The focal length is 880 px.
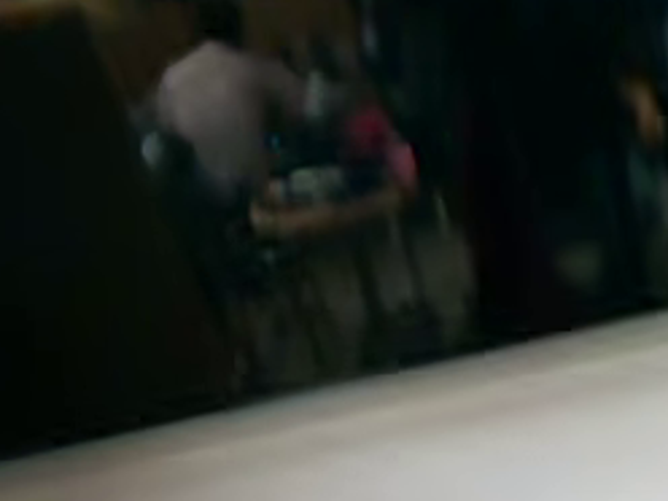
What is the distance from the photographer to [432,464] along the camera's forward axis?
69.4cm

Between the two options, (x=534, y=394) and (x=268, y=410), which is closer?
(x=534, y=394)

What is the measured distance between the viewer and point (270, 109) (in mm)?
692

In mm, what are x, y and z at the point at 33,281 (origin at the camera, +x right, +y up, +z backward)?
(-258, -29, -778)

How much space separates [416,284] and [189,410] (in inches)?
9.61

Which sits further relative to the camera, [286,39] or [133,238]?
[133,238]

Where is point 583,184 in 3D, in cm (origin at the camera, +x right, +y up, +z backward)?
(19.1, 5.0, -66.6)

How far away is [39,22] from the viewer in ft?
2.301

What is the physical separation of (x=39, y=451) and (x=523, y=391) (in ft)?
1.540

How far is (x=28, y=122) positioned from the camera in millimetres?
730

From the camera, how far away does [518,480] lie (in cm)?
68.8

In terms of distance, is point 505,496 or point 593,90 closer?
point 593,90

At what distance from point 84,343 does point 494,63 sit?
16.78 inches

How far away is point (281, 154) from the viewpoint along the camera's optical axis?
2.304 ft

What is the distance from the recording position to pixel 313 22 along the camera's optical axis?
664 mm

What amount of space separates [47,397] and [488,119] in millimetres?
471

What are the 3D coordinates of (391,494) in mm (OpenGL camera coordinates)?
(48, -203, -710)

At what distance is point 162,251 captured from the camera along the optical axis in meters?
0.747

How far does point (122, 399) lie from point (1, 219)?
18.7cm

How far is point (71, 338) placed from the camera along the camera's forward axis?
2.594 ft

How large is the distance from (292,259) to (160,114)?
0.502 ft
